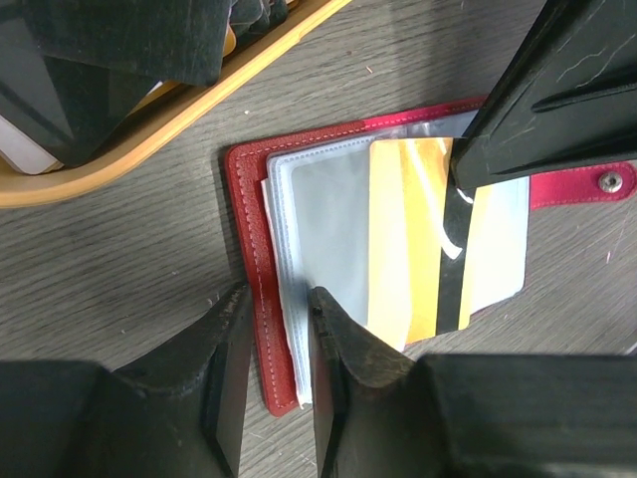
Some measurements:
Where along the depth axis is the surface at (x=12, y=349), counting from the camera? Use mm. Tell me briefly.
About 111 millimetres.
How far is the surface at (x=277, y=460) from where the picture was taken? Use mm. Answer in a sentence.
The depth is 176 millimetres.
Of the surface at (x=466, y=293) and the surface at (x=341, y=353), which one is farther from the camera? Answer in a sentence.
The farther one is the surface at (x=466, y=293).
